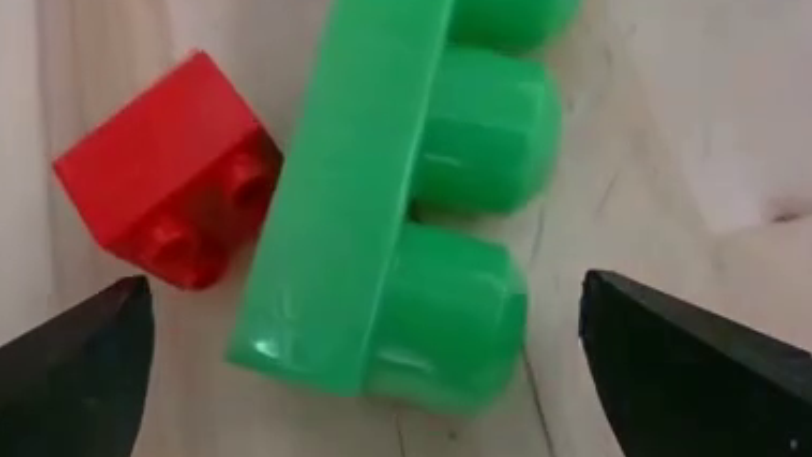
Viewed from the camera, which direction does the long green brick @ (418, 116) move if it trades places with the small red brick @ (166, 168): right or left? left
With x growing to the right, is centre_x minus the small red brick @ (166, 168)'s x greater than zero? yes
